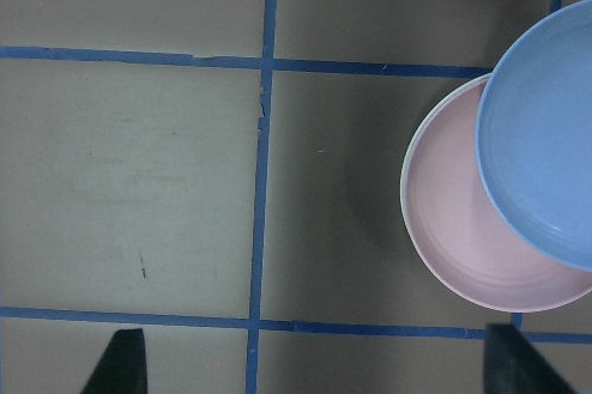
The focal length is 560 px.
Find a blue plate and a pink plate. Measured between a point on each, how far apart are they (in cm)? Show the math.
Blue plate: at (561, 131), depth ≈ 46.4 cm
Pink plate: at (471, 250), depth ≈ 49.5 cm
Gap across the image ≈ 12.4 cm
Depth gap = 49.5 − 46.4 = 3.1 cm
Total distance = √(gap across the image² + depth gap²) = √(12.4² + 3.1²) = 12.8 cm
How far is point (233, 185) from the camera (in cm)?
49.9
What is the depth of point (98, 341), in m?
0.522
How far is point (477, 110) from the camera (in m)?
0.474
